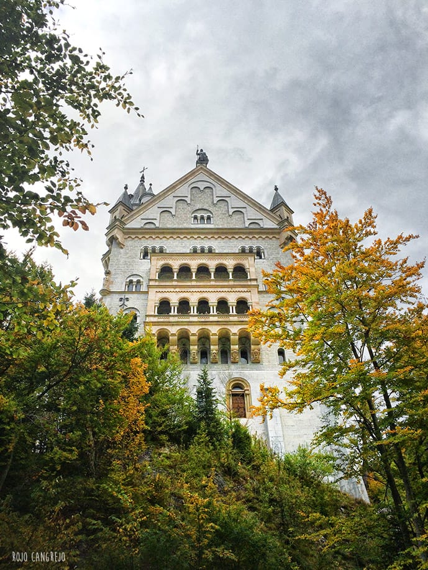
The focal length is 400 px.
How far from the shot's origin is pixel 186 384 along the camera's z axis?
2300 centimetres

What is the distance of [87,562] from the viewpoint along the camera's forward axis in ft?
27.9

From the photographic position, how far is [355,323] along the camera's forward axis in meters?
9.39

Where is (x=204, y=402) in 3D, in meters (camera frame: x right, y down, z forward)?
(-0.44, 5.54, 18.70)

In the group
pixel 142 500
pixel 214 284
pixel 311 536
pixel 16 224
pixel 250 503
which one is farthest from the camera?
pixel 214 284

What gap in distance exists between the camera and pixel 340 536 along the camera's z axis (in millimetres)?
8203

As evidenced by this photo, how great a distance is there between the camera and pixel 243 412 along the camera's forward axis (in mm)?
22781

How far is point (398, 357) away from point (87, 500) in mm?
8900

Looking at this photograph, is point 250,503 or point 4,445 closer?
point 4,445

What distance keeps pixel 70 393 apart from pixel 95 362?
3.16ft

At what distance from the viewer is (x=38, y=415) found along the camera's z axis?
34.1 feet

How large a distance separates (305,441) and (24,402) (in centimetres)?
1608

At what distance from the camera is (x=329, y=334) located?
29.7 feet

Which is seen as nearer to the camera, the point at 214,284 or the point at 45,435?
the point at 45,435

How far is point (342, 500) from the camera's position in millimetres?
16078

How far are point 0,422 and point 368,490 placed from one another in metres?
15.2

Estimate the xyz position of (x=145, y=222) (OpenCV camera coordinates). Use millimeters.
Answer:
(-5397, -4911, 31203)

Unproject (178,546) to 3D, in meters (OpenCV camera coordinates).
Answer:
(-0.76, 5.61, 8.53)

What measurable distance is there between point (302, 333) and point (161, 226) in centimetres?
2219

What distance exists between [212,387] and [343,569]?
28.9 feet

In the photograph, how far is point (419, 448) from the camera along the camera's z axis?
325 inches

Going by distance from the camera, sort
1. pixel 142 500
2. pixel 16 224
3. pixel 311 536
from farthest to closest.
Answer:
1. pixel 142 500
2. pixel 311 536
3. pixel 16 224
